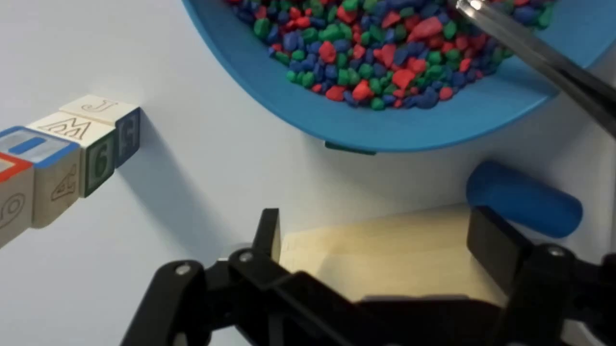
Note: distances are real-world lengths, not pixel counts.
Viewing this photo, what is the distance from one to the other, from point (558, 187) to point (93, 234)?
335mm

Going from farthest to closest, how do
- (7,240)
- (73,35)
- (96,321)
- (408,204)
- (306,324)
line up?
(96,321)
(408,204)
(73,35)
(7,240)
(306,324)

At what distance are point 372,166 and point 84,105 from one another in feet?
0.576

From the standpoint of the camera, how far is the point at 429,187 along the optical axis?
0.783ft

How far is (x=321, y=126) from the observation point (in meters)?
0.153

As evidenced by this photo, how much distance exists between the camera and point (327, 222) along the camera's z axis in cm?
25.6

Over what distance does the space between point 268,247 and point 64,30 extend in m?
0.180

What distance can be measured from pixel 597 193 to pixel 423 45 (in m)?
0.176

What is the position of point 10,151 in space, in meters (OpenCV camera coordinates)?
(-0.121, -0.010, 0.143)

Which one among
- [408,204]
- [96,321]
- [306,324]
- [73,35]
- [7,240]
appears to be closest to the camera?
[306,324]

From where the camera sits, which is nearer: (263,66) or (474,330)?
(474,330)

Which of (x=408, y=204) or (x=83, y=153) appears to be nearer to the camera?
(x=83, y=153)

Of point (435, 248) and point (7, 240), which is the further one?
point (435, 248)

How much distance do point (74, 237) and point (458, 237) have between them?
0.908ft

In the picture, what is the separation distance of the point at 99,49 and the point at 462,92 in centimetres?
19.9

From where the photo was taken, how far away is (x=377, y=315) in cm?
8.9

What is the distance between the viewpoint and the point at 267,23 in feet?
0.504

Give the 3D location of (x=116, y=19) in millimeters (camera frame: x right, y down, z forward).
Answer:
(-107, -86, 196)

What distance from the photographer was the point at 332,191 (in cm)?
24.3

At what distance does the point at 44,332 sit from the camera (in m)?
0.328

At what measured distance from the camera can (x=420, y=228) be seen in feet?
0.751

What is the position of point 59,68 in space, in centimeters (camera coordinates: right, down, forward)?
(-14.9, -6.3, 21.0)

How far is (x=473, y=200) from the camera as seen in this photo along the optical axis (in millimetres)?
223
